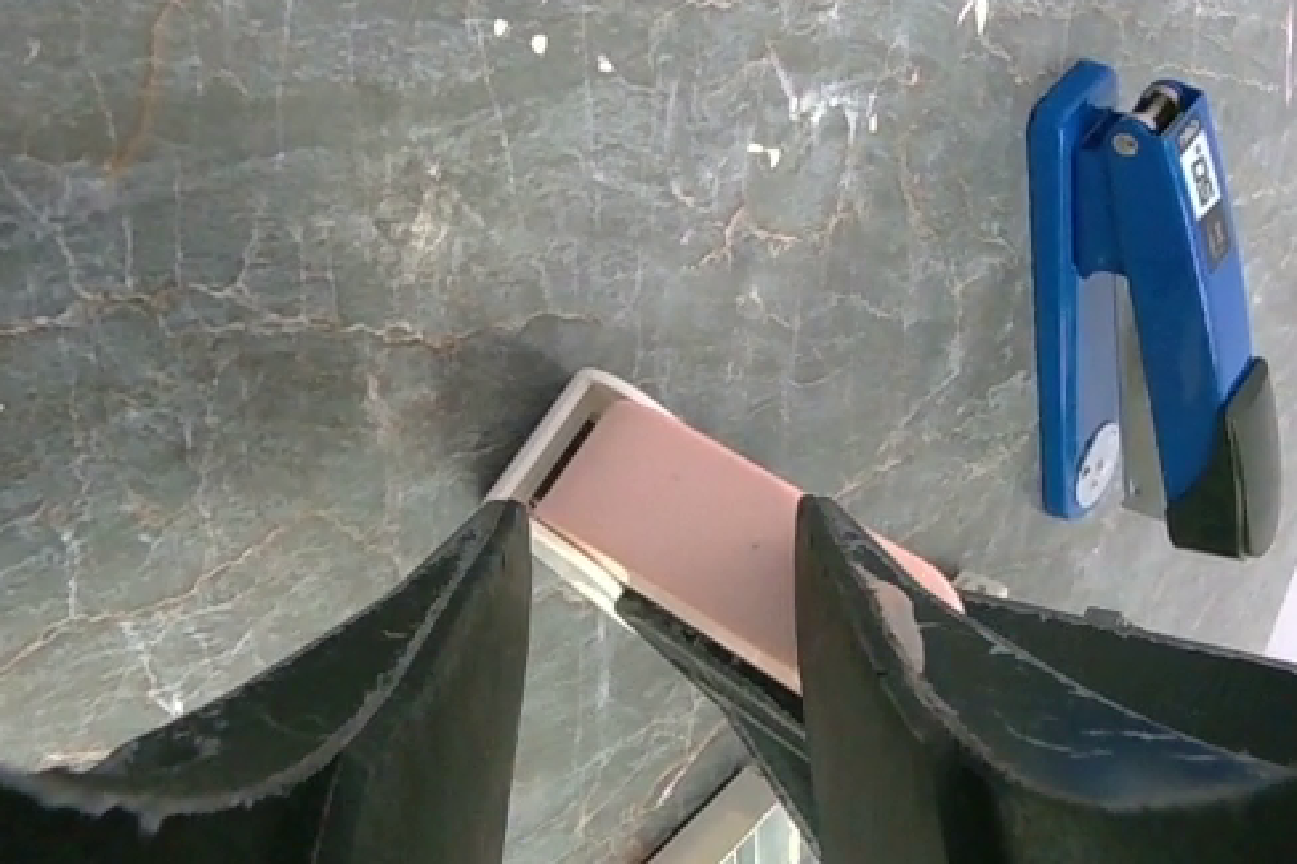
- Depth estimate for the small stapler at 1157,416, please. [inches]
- approx. 12 inches
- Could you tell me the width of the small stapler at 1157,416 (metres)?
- approx. 0.05 metres
